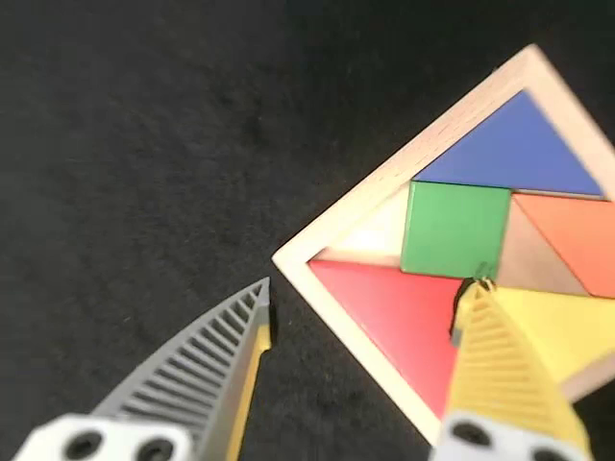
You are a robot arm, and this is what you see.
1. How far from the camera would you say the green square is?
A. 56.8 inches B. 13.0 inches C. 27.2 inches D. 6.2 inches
D
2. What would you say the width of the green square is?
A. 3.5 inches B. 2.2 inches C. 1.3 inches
C
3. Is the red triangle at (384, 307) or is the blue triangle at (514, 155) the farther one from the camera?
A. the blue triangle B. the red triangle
B
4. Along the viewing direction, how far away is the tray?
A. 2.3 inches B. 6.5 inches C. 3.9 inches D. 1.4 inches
B
